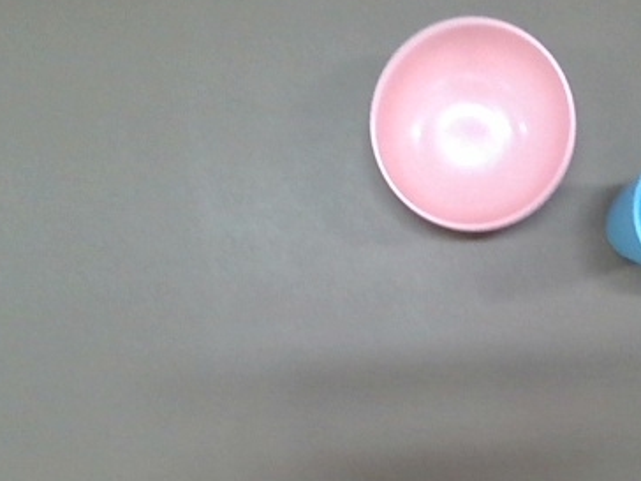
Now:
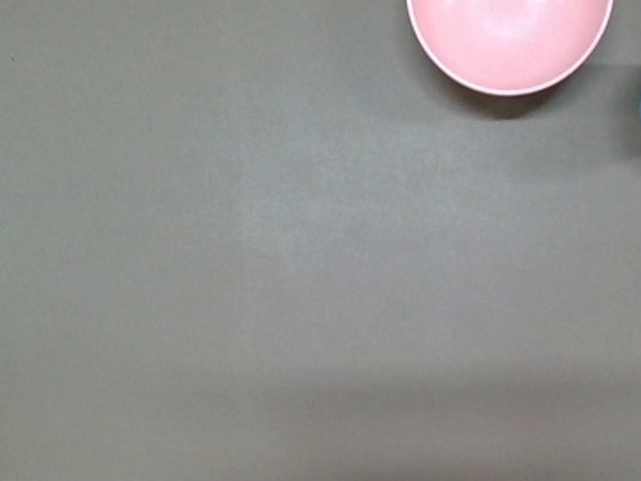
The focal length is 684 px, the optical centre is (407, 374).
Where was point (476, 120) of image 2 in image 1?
[445, 244]
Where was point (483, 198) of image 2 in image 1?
[454, 318]
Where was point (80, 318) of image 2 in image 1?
[56, 442]
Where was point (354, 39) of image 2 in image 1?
[323, 167]
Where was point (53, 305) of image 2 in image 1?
[29, 431]
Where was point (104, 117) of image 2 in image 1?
[76, 247]
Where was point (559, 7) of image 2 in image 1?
[522, 137]
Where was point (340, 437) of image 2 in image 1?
out of view
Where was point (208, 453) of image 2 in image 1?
out of view
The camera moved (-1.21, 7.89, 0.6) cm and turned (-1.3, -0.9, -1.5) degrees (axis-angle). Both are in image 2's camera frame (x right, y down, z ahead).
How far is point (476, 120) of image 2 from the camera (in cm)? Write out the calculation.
Same point in image 1: (445, 244)
Lens distortion: small
Corrected for the turn = (445, 244) rotated by (1.3, 0.9, 1.5) degrees = (460, 229)
Shift in y = 229 - 120 = 109 px
Pixels from centre = 229 - 374 = -145 px
Depth = (focal length * move down - pixels from centre * move ahead) / shift = (684 * 7.89 - (-145) * 0.6) / 109 = (5396.76 - (-87)) / 109 = 5483.76 / 109 = 50.3 cm
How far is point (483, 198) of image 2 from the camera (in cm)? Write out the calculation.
Same point in image 1: (454, 318)
Lens distortion: small
Corrected for the turn = (454, 318) rotated by (1.3, 0.9, 1.5) degrees = (467, 304)
Shift in y = 304 - 198 = 106 px
Pixels from centre = 304 - 374 = -70 px
Depth = (focal length * move down - pixels from centre * move ahead) / shift = (684 * 7.89 - (-70) * 0.6) / 106 = (5396.76 - (-42)) / 106 = 5438.76 / 106 = 51.3 cm
